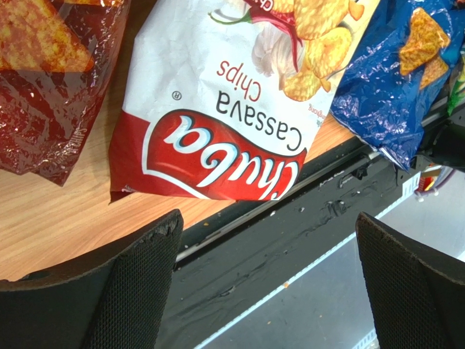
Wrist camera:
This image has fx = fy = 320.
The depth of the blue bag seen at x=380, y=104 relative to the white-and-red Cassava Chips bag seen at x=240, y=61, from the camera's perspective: farther.
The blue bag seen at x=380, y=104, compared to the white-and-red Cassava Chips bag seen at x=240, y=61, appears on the right side in the image.
